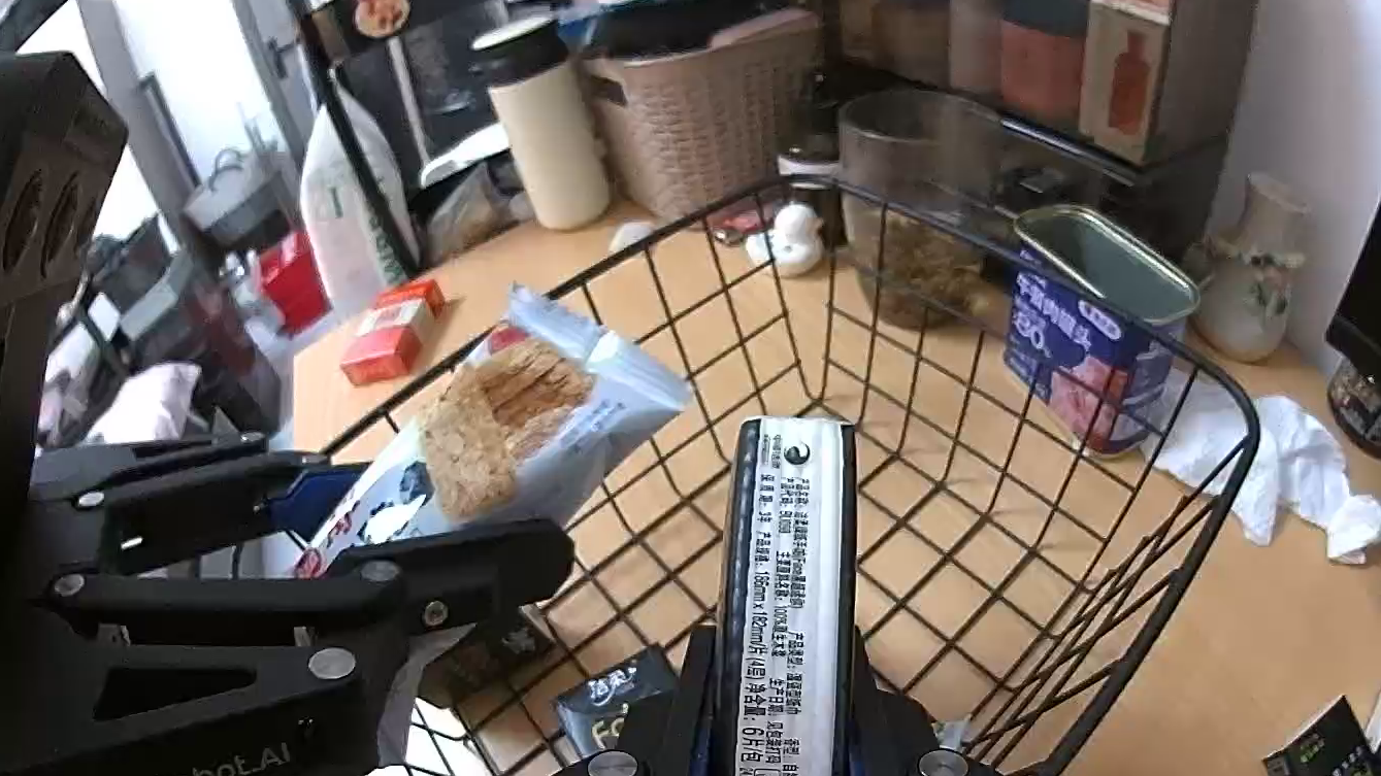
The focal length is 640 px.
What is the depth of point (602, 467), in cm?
13.7
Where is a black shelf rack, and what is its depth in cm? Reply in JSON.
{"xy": [382, 58], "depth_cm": 80.7}
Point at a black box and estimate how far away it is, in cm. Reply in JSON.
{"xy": [789, 604], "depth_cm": 9.4}
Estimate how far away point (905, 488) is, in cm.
28.7
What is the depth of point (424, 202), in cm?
61.0
